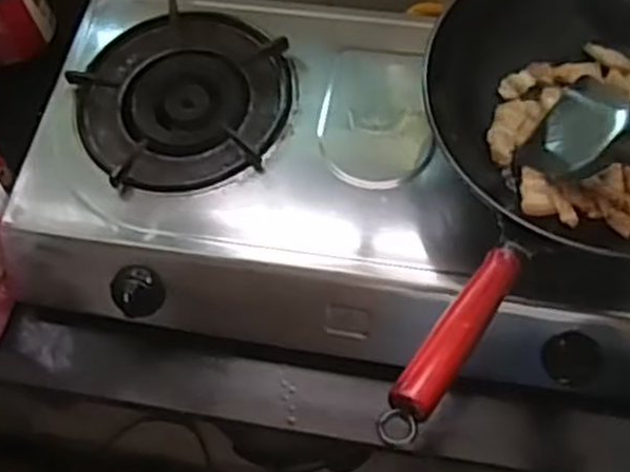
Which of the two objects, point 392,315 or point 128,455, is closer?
point 392,315

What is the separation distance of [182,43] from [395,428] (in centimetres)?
51.4

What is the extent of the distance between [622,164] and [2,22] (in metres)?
0.681

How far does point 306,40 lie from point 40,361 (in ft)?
1.551

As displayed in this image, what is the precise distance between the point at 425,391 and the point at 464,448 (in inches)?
16.55

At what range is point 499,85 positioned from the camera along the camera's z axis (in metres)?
0.769

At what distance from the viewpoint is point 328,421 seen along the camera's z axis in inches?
30.63

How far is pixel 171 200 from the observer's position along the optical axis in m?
0.781

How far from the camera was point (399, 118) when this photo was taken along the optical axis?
0.791 meters

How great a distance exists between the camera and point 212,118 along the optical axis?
2.688ft

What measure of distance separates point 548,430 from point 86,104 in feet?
2.010

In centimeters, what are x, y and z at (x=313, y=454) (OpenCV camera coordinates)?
(-0.1, 30.2, 110.1)

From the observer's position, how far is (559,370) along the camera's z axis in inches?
27.87

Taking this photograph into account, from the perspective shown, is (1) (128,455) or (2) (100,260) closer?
(2) (100,260)

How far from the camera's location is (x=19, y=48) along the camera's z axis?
0.934 m

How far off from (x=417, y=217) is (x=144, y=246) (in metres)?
0.265

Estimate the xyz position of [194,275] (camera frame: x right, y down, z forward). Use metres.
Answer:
(-0.117, 0.038, 0.773)

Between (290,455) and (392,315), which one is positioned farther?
(290,455)

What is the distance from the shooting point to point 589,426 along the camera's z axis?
2.796 feet

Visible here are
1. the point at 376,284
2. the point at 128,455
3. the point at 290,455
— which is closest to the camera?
the point at 376,284

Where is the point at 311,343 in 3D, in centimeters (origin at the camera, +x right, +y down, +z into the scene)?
(-0.3, 10.4, 76.5)

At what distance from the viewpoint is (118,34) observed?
87.8 cm

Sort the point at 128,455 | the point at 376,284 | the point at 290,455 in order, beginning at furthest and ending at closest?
the point at 128,455, the point at 290,455, the point at 376,284
